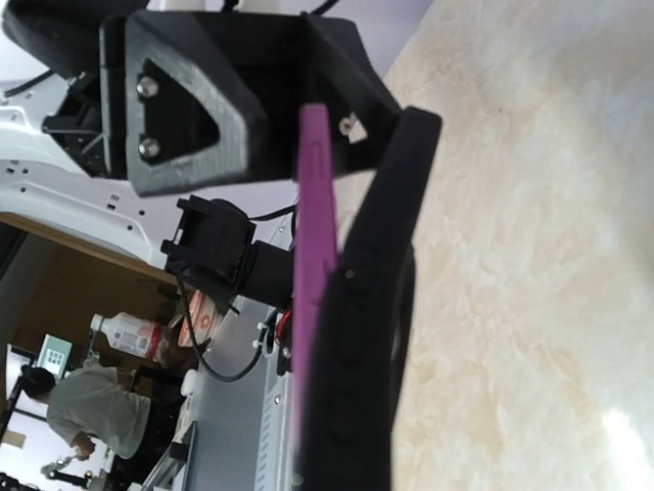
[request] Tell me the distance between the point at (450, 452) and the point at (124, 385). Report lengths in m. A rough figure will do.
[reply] 3.30 m
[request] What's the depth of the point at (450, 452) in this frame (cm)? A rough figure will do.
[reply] 25 cm
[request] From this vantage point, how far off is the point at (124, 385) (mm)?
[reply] 3160 mm
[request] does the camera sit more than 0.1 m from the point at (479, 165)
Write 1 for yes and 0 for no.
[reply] 1
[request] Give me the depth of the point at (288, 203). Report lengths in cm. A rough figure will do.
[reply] 77 cm
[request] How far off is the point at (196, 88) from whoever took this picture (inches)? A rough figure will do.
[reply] 5 in
